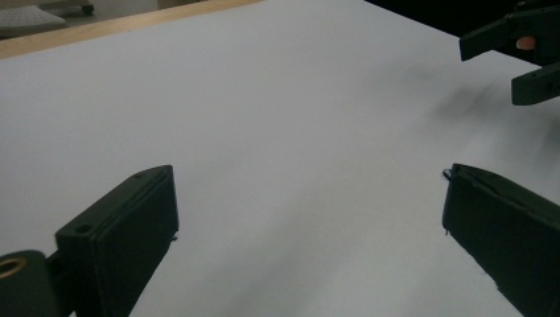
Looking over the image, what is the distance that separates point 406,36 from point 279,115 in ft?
0.943

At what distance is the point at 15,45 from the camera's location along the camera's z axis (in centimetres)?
34.5

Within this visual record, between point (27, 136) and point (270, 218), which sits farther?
point (27, 136)

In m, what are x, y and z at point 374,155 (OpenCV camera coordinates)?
(0.079, -0.003, 0.242)

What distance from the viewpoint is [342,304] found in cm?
15.6

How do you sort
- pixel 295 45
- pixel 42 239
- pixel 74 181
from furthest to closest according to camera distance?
pixel 295 45
pixel 74 181
pixel 42 239

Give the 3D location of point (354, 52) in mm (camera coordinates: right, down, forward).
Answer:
(97, -139, 375)

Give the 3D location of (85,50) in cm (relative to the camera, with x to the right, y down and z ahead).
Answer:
(-21.8, -12.0, 31.6)

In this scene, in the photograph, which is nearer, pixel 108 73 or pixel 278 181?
pixel 278 181

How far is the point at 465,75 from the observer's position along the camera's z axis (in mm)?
355

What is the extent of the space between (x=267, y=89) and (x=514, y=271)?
10.10 inches

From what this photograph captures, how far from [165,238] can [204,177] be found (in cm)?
12.6

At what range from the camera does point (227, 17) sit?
414 mm

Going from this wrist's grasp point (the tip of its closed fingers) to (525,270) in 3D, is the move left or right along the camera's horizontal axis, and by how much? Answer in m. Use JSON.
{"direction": "right", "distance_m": 0.047}

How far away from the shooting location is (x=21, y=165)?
7.92 inches

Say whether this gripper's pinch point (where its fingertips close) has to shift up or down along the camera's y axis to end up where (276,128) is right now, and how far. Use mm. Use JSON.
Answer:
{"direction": "up", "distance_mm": 34}

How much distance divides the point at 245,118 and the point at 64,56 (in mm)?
217

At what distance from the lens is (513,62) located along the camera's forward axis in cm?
39.6

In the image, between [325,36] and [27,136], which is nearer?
[27,136]

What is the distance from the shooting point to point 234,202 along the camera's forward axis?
19.6 cm

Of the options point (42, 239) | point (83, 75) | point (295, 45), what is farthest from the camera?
point (295, 45)

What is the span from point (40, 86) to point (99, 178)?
143 mm

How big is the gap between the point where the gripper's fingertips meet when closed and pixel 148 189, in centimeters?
5.8

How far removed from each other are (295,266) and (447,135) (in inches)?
7.82

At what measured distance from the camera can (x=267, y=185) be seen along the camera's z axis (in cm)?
20.9

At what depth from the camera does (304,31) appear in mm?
407

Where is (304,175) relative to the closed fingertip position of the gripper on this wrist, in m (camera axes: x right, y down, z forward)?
(0.009, 0.005, 0.106)
